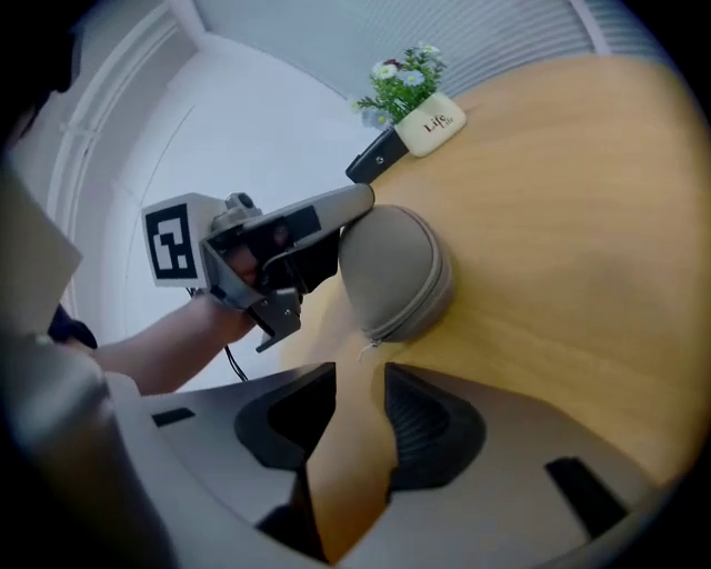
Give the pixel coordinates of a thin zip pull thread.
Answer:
(364, 349)

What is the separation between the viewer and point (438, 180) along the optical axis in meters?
0.189

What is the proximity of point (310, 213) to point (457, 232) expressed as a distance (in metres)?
0.120

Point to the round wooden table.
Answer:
(577,221)

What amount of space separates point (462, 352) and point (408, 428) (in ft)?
0.167

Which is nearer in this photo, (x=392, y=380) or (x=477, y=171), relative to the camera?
(x=392, y=380)

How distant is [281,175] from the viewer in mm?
959

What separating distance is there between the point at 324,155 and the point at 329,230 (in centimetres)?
116.8

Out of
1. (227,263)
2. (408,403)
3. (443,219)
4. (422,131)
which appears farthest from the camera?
(422,131)

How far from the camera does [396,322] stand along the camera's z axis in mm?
94

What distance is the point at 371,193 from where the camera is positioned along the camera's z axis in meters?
0.132

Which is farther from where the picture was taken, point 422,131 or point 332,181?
point 332,181

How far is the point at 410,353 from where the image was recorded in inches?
4.34

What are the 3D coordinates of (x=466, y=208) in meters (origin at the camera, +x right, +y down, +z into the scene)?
(0.098, -0.068, 0.131)

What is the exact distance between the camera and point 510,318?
2.74 inches

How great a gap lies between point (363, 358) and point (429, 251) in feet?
0.352

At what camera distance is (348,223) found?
0.141m

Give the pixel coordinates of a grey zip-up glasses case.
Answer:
[394, 273]

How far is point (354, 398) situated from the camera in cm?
12.8

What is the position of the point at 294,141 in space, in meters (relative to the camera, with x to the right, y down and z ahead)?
(-0.408, -0.906, 0.859)
